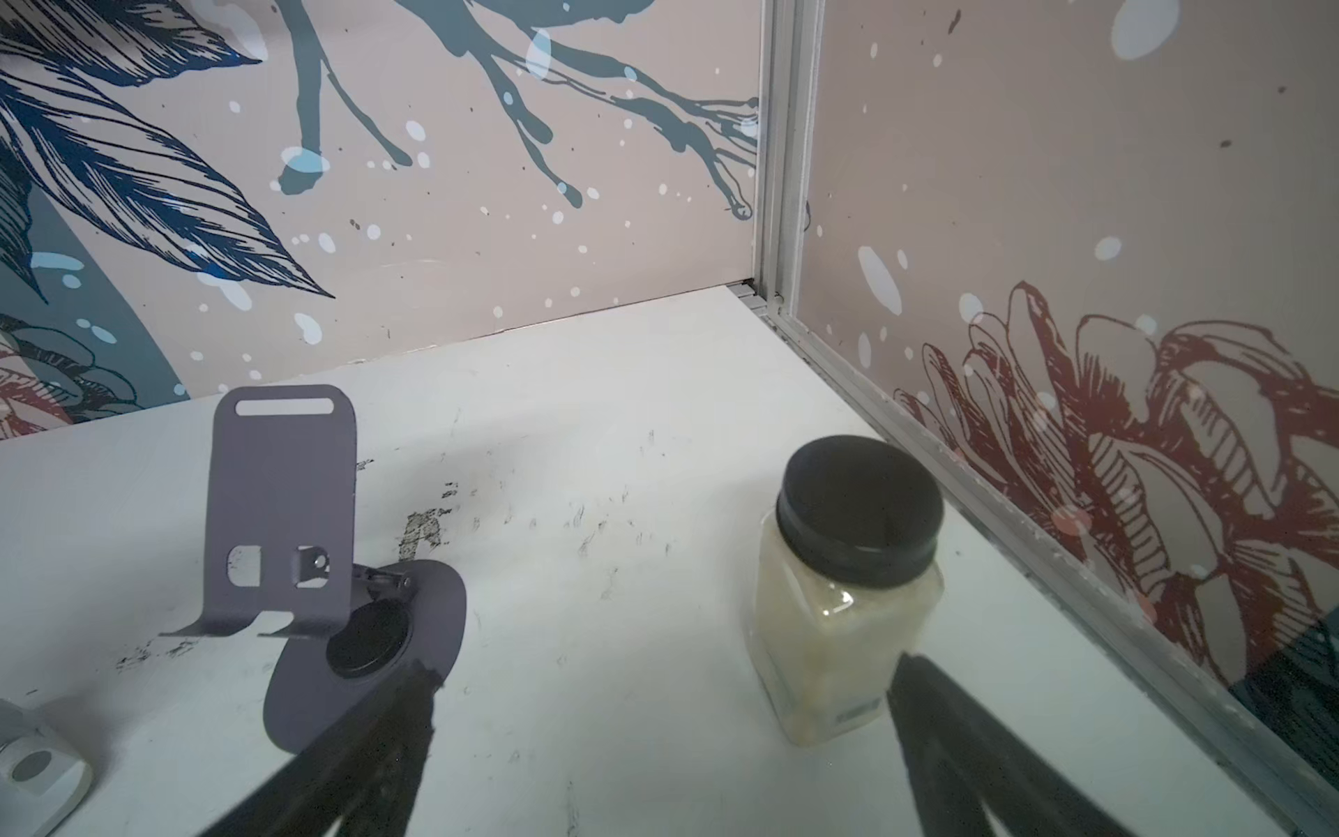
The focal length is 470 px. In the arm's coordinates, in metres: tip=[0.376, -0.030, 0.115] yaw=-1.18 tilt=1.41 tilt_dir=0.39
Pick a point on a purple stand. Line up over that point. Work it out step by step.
Purple stand: at (283, 506)
Where the gripper would land: below the picture
Gap right in the picture ≈ -0.141 m
Gap up in the picture ≈ 0.072 m
Picture right, in the arm's axes = (cos(yaw), sin(yaw)) = (cos(-1.18), sin(-1.18)) = (0.381, -0.925)
Picture up, in the arm's axes = (-sin(yaw), cos(yaw)) = (0.925, 0.381)
Move = gap right × picture right + gap up × picture up = -0.141 × (0.381, -0.925) + 0.072 × (0.925, 0.381) = (0.013, 0.158) m
Target = tip + move = (0.376, -0.030) + (0.013, 0.158) = (0.389, 0.128) m
Length of the move = √(0.013² + 0.158²) = 0.159 m
Lined up before the move (within 0.02 m)? 0.159 ≥ 0.02, so no
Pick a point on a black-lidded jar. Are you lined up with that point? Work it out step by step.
Black-lidded jar: at (846, 580)
Where the gripper would land: below the picture
Gap right in the picture ≈ 0.043 m
Gap up in the picture ≈ 0.022 m
Picture right, in the arm's axes = (cos(yaw), sin(yaw)) = (cos(-1.18), sin(-1.18)) = (0.381, -0.925)
Picture up, in the arm's axes = (-sin(yaw), cos(yaw)) = (0.925, 0.381)
Move = gap right × picture right + gap up × picture up = 0.043 × (0.381, -0.925) + 0.022 × (0.925, 0.381) = (0.037, -0.031) m
Target = tip + move = (0.376, -0.030) + (0.037, -0.031) = (0.413, -0.061) m
Length of the move = √(0.037² + (-0.031)²) = 0.048 m
Lined up (within 0.02 m)? 0.048 ≥ 0.02, so no
